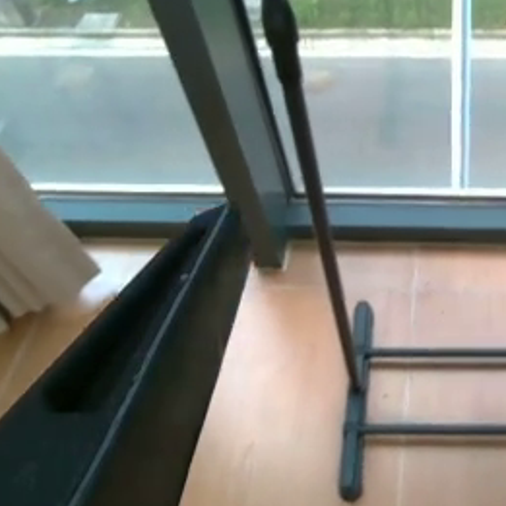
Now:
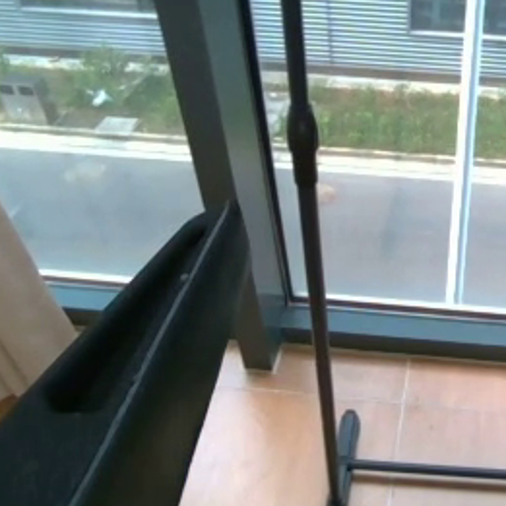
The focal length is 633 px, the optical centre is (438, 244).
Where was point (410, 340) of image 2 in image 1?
[416, 228]
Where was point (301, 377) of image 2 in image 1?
[311, 271]
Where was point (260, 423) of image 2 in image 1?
[276, 319]
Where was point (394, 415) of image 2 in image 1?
[406, 303]
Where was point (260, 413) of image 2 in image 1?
[275, 310]
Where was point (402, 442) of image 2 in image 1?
[416, 329]
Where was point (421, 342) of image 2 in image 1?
[428, 229]
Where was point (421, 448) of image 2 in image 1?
[435, 333]
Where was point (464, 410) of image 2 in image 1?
[475, 293]
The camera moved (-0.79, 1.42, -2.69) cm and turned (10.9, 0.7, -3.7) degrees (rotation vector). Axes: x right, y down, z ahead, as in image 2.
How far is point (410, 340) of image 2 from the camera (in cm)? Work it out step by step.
In image 1: (416, 228)
Lens distortion: small
Without the rotation = (416, 228) rotated by (-10.9, -0.7, 3.7) degrees = (405, 348)
Parallax in y = 348 - 340 = 8 px, too small to triangulate
Estimated depth: about 157.1 cm
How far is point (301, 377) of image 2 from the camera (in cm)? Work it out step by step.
In image 1: (311, 271)
Lens distortion: small
Without the rotation = (311, 271) rotated by (-10.9, -0.7, 3.7) degrees = (294, 385)
Parallax in y = 385 - 377 = 8 px, too small to triangulate
Estimated depth: about 152.7 cm
